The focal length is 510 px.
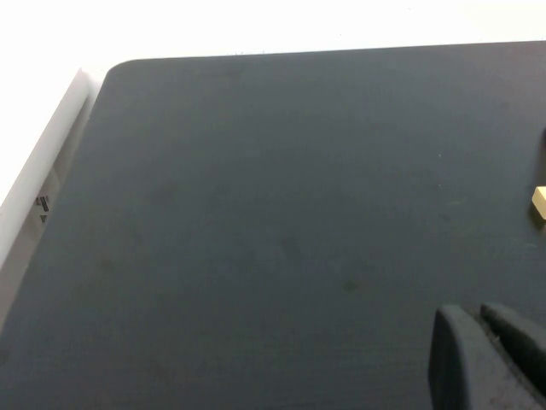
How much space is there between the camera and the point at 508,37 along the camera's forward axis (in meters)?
0.587

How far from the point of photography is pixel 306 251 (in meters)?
0.335

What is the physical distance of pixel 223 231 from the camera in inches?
13.89

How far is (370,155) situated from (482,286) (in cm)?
14.5

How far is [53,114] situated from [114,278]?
24.3cm

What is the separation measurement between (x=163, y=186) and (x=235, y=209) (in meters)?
0.064

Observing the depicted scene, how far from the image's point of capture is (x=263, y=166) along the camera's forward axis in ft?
1.341

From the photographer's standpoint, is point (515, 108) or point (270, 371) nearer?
point (270, 371)

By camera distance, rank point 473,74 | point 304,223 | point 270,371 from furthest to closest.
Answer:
point 473,74, point 304,223, point 270,371

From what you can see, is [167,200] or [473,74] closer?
[167,200]

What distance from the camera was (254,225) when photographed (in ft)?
1.167

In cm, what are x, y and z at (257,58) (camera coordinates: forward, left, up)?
(55.9, 1.4, 16.6)

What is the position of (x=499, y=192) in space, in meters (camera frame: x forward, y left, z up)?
(0.371, -0.164, 0.014)

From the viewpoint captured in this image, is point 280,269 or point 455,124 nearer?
point 280,269

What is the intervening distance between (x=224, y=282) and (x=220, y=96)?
239 millimetres

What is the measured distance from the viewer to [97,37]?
57.7 centimetres

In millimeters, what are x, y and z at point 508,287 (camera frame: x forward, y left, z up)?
(306, -141, -44)

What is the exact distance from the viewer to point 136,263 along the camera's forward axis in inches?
13.17

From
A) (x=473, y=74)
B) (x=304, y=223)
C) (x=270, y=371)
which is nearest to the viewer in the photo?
(x=270, y=371)

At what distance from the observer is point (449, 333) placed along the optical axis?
0.323ft

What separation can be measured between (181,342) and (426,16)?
18.22 inches

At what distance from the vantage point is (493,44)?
0.558 m

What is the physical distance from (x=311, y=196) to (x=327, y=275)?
77 millimetres
